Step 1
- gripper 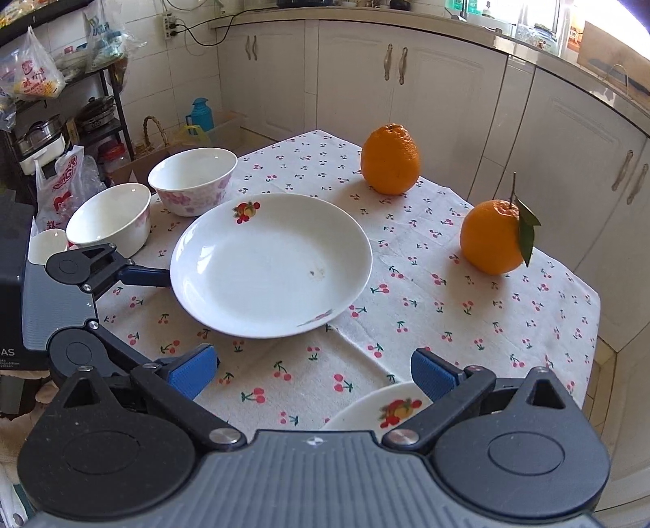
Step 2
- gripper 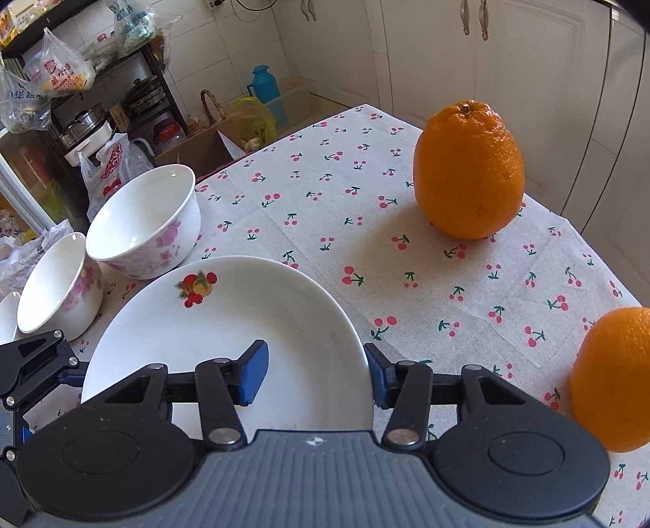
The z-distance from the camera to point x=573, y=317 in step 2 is 0.147 m.
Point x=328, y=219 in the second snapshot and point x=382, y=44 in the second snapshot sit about 1.037 m from each other.
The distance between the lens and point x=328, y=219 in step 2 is 0.235 m.
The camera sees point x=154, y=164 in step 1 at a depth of 0.968 m.
